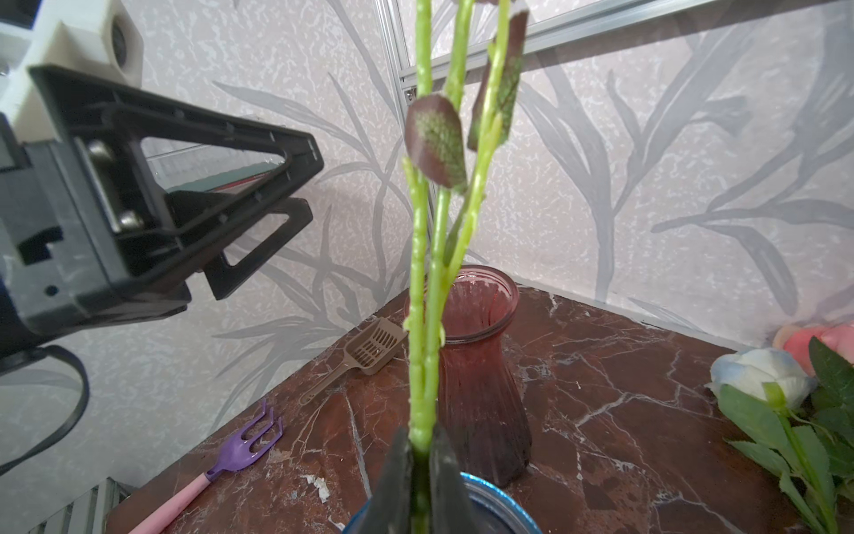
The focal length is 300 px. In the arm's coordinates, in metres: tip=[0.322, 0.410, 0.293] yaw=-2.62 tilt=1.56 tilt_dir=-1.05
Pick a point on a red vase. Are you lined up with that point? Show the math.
Red vase: pixel (481, 436)
Spot straight below the gripper: (412, 440)
Error right in the picture ~ 0.019 m
Error up in the picture ~ 0.130 m
Picture right, in the arm's axes = (cos(yaw), sin(yaw)) = (cos(-2.62), sin(-2.62)) = (-0.867, -0.498)
Picture up, in the arm's axes = (-sin(yaw), cos(yaw)) = (0.498, -0.867)
Move = error right * picture right + error up * picture up = 0.019 * (-0.867, -0.498) + 0.130 * (0.498, -0.867) = (0.048, -0.122) m
Goal = tip + move = (0.322, 0.410) + (0.048, -0.122) = (0.370, 0.288) m
Length of the move = sqrt(0.048**2 + (-0.122)**2) = 0.131 m
Lined up (within 0.02 m)? 0.131 >= 0.02, so no
